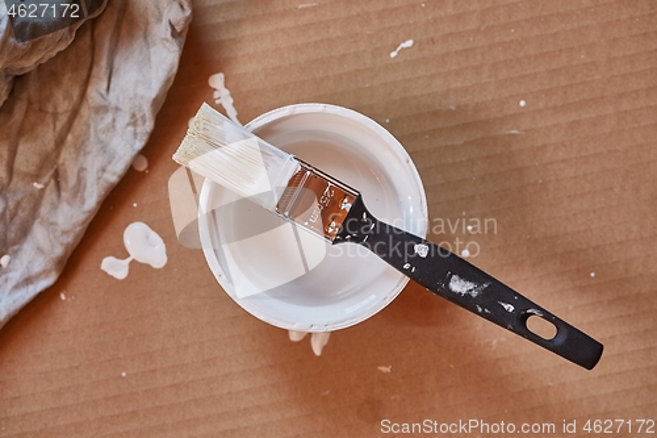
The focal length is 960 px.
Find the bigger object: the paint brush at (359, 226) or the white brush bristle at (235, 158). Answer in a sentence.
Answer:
If the paint brush at (359, 226) and the white brush bristle at (235, 158) were placed side by side, the bigger would be the paint brush.
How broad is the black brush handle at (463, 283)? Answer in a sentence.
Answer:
The black brush handle at (463, 283) measures 0.7 in across.
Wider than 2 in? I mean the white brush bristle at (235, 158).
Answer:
no
